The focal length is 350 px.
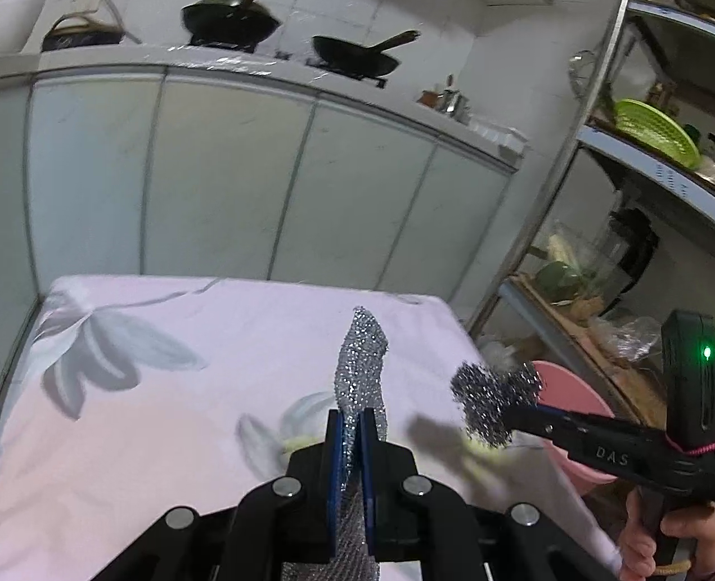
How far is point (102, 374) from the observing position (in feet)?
0.726

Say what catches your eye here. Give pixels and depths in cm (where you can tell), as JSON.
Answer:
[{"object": "bench stand pale cabinet doors", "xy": [220, 176], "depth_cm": 83.8}, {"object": "metal rack", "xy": [590, 108], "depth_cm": 53.6}, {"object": "silver mesh scouring cloth", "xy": [360, 368]}]

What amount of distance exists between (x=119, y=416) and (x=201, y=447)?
0.231 ft

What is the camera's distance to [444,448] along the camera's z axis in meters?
0.298

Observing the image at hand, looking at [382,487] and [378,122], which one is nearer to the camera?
[382,487]

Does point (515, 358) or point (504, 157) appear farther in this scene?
point (504, 157)

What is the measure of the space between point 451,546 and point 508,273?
75.3cm

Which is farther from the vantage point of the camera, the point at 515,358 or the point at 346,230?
the point at 346,230

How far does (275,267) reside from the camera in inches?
42.06

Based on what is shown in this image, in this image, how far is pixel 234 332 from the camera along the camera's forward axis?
32.7cm

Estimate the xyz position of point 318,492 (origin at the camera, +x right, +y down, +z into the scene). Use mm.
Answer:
(-10, 49, 74)

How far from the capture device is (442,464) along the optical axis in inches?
11.04

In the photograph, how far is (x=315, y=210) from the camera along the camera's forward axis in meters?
1.005

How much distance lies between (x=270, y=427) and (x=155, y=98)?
819 millimetres

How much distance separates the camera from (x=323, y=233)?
41.85 inches

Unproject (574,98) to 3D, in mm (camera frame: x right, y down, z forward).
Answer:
(768, -719, 927)

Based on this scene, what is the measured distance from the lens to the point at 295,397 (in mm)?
290

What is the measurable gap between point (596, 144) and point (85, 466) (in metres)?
0.866
